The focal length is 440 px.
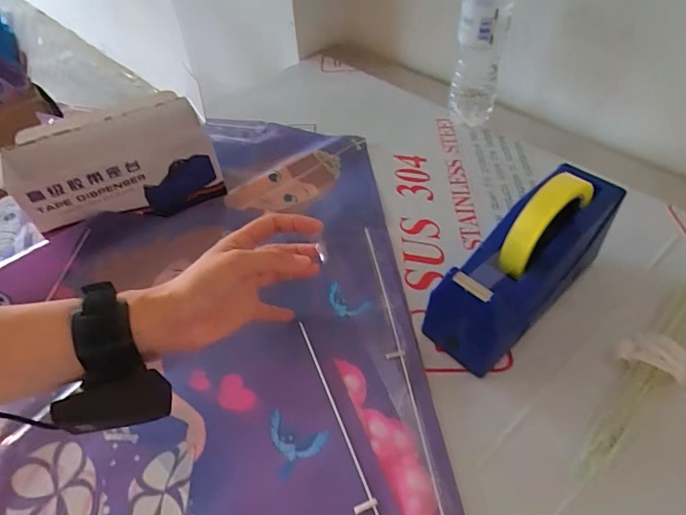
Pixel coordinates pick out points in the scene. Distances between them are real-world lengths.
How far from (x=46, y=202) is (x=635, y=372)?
1.931ft

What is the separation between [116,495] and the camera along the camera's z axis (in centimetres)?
33.7

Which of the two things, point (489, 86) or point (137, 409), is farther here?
point (489, 86)

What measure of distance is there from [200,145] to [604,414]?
47.5cm

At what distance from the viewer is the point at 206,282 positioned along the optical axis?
0.313 m

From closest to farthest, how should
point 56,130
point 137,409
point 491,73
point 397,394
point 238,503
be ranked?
point 137,409
point 238,503
point 397,394
point 56,130
point 491,73

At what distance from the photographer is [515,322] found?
356 mm

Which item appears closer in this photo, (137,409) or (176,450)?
(137,409)

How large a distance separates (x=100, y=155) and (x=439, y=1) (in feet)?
1.563

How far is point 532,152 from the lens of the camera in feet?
1.919

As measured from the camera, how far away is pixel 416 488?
0.326 metres

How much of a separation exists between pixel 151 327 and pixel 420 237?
0.309m

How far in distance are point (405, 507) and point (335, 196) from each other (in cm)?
34.8

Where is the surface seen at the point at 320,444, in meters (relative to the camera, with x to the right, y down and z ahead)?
(-0.018, 0.152, 0.355)

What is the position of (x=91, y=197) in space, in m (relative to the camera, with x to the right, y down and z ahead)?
(-0.276, -0.066, 0.479)

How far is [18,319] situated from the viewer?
283mm

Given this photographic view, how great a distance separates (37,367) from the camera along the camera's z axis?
0.928 feet

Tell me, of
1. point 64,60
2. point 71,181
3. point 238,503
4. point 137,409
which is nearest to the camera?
point 137,409

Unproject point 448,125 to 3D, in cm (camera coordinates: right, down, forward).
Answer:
(15.2, -19.1, 63.4)

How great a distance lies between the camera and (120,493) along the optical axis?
0.338 meters

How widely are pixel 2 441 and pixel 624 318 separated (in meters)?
0.559

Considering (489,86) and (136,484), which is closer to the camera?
(136,484)

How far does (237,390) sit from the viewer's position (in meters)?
0.389
